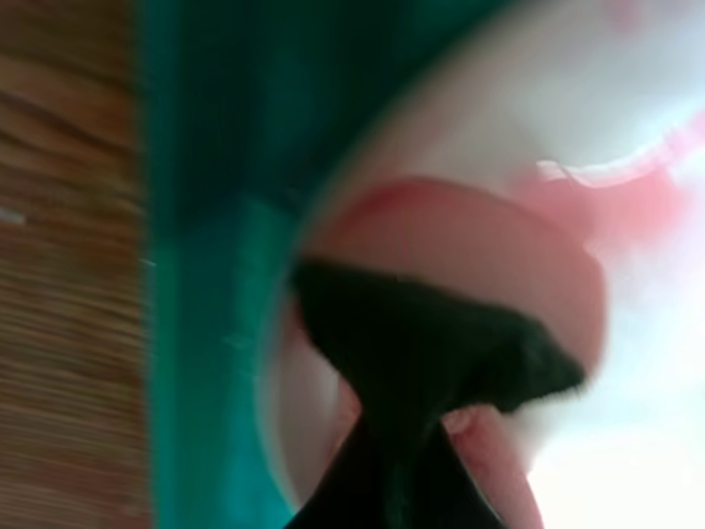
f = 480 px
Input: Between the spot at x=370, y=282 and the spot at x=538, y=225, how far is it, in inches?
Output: 1.4
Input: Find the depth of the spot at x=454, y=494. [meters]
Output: 0.061
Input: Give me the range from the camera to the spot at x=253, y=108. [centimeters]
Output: 9.0
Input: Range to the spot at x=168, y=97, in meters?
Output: 0.090
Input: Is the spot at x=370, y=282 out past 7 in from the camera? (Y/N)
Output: N
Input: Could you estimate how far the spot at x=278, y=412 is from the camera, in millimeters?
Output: 124
